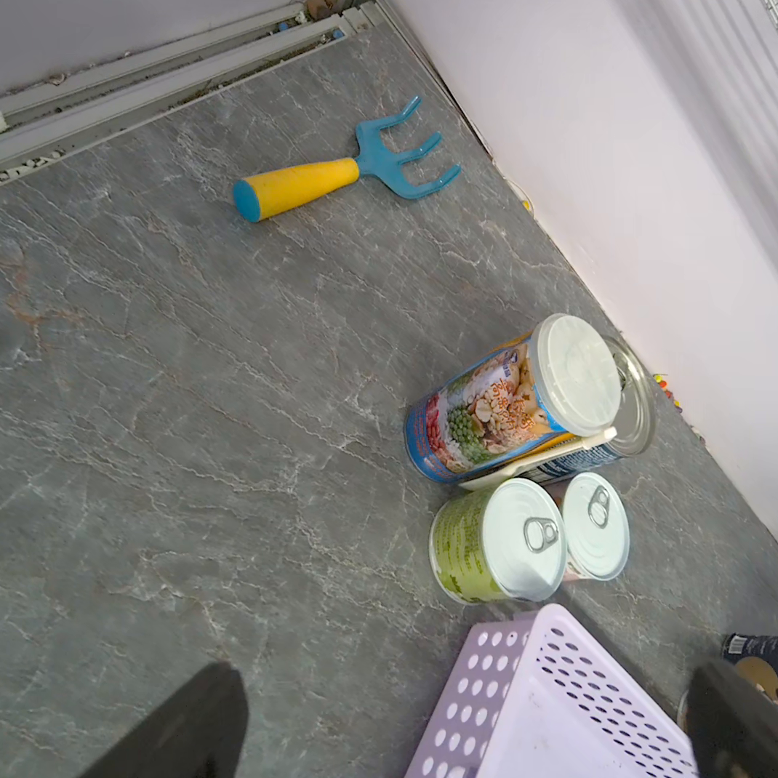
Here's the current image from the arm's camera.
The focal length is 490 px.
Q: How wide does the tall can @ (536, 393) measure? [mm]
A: about 60 millimetres
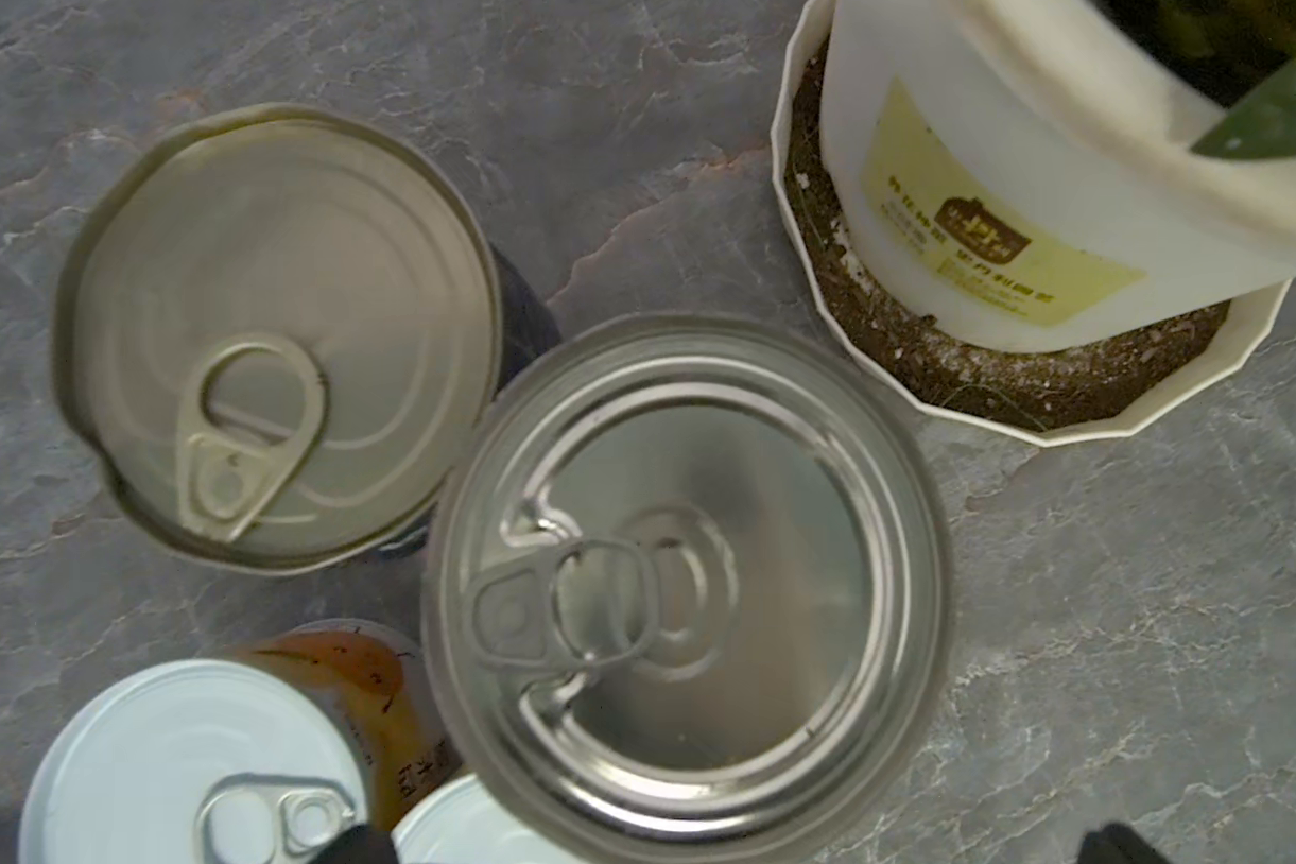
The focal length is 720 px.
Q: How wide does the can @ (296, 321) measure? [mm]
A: about 71 millimetres
